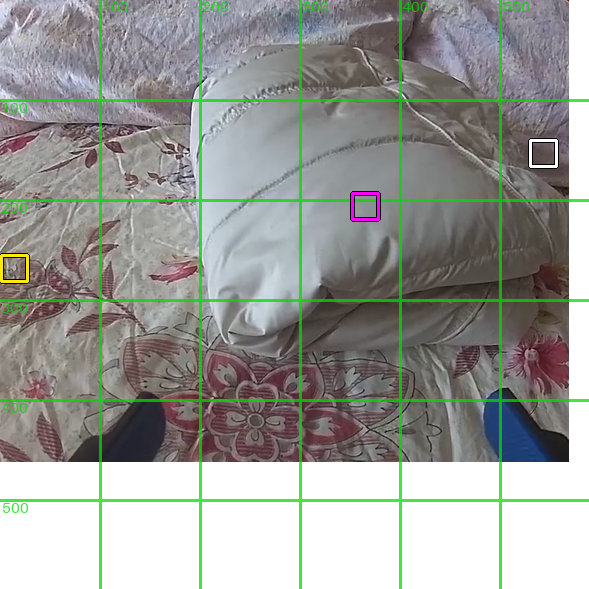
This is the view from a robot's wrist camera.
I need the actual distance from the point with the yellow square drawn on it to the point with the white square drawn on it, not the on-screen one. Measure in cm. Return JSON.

{"value_cm": 66.4}

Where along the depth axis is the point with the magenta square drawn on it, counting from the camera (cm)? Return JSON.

{"value_cm": 19.5}

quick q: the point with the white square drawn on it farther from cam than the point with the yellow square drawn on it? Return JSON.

{"value": true}

